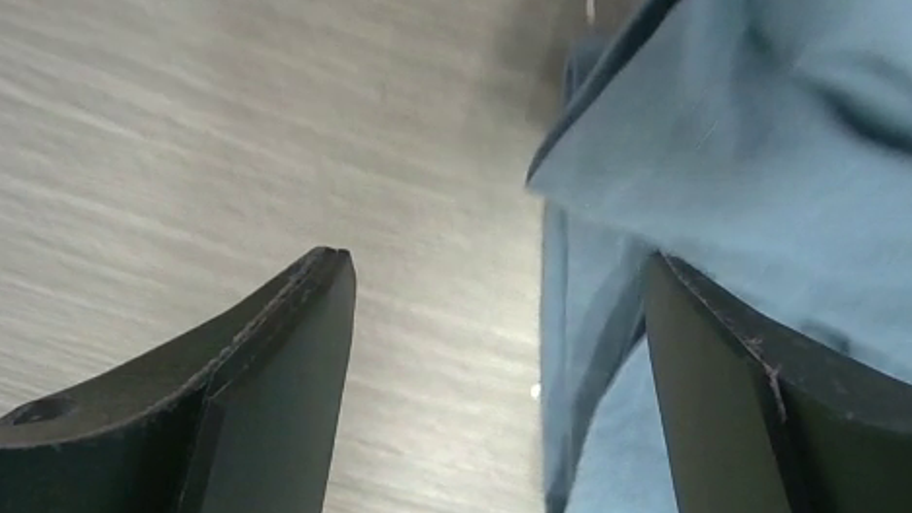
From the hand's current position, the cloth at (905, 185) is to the right.
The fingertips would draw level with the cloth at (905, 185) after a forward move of 4 cm.
